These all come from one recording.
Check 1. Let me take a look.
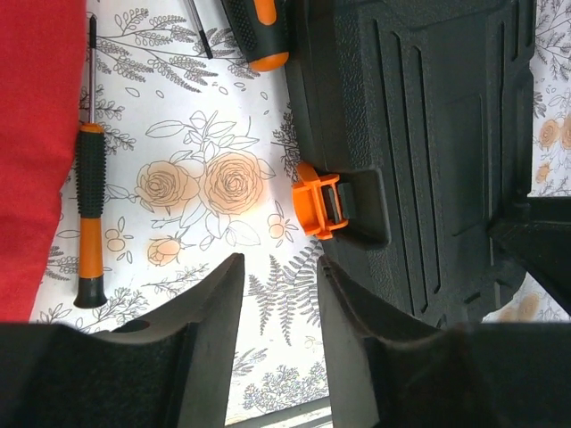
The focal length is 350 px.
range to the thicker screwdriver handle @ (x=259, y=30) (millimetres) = 169
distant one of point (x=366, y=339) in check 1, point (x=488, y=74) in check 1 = point (x=488, y=74) in check 1
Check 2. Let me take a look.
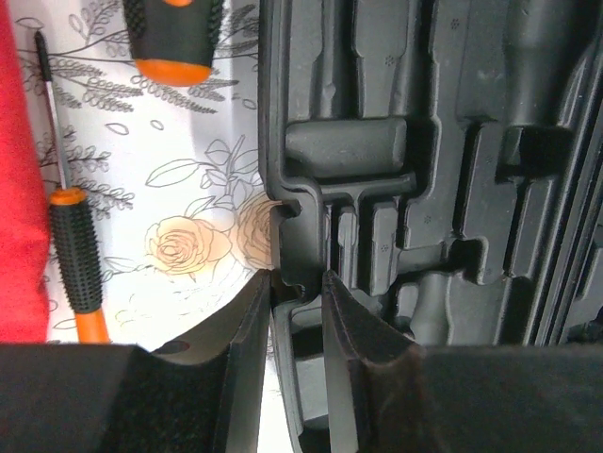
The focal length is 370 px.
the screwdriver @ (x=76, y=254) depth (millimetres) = 126
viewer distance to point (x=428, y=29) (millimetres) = 123
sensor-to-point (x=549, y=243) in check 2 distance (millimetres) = 180
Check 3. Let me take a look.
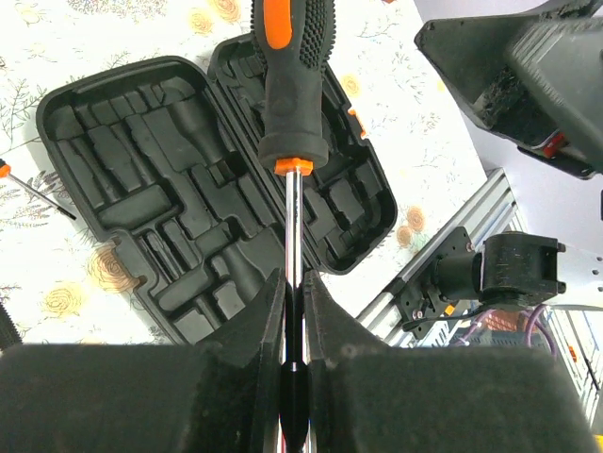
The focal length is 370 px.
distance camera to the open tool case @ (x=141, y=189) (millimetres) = 280
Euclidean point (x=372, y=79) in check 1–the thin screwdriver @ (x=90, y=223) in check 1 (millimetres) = 153
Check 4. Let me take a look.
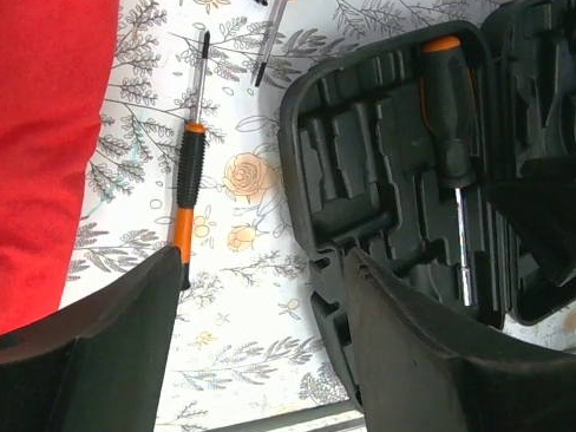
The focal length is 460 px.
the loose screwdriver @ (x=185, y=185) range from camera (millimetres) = 246
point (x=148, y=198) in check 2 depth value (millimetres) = 138
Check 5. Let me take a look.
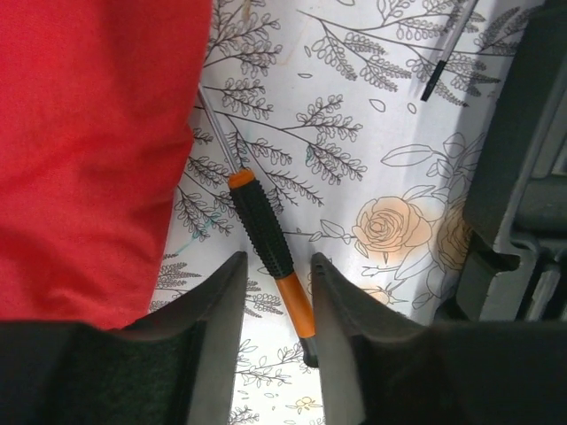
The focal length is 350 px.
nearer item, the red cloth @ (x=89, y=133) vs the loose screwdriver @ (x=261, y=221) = red cloth
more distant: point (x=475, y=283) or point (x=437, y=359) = point (x=475, y=283)
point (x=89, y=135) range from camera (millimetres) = 107
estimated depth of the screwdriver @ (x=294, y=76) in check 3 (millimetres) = 124
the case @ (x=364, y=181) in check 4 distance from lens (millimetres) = 282
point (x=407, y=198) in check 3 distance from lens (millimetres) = 512
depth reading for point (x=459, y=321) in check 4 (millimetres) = 89
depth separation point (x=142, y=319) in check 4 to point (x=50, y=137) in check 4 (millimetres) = 97
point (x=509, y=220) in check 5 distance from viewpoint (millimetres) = 111
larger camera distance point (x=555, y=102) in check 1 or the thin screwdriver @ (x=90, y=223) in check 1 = point (x=555, y=102) in check 1
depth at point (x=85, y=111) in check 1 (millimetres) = 169
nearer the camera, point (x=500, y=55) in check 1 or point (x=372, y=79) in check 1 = point (x=372, y=79) in check 1
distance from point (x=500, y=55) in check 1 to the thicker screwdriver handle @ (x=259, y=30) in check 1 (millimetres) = 132
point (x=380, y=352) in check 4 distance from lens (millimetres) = 105
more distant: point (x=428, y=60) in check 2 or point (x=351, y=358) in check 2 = point (x=428, y=60) in check 2
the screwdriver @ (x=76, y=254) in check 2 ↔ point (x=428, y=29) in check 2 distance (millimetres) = 144
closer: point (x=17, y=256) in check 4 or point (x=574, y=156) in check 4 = point (x=17, y=256) in check 4
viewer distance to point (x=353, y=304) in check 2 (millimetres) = 106
